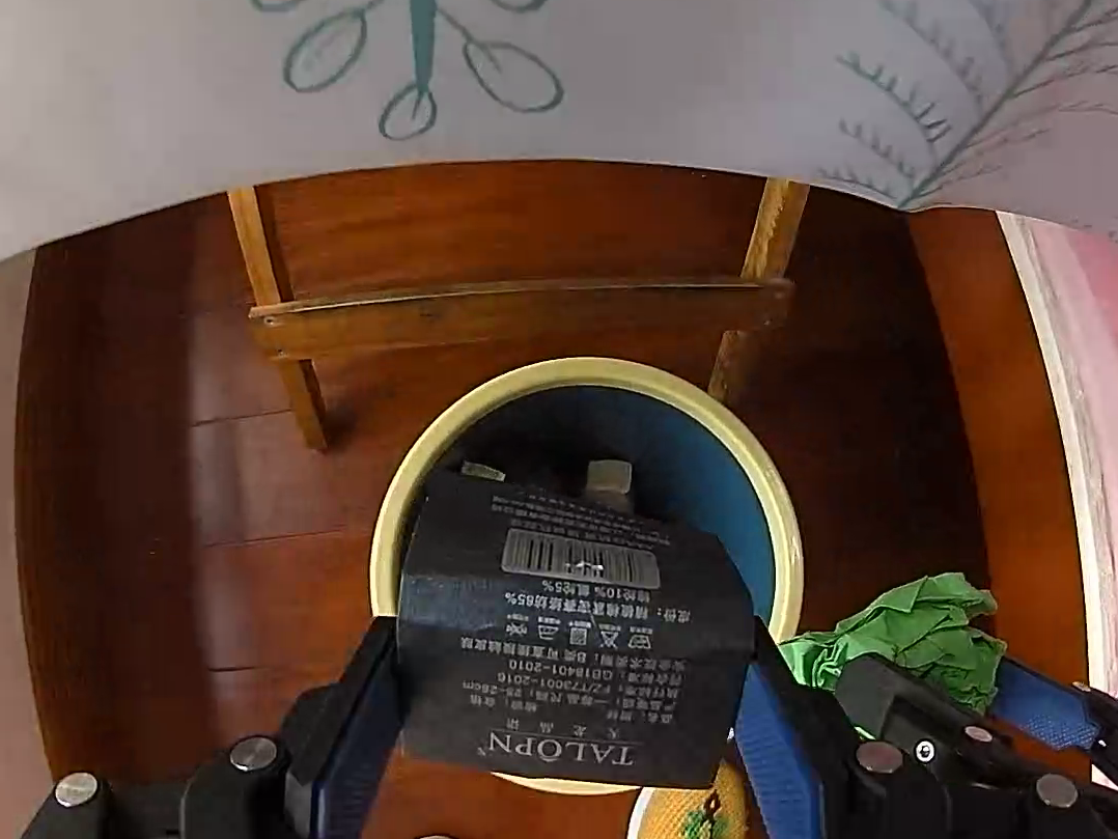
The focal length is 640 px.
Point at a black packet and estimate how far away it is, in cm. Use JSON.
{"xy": [569, 641], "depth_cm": 9.6}
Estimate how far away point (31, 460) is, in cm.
45.9
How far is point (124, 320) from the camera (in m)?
0.56
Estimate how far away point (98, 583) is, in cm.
51.5
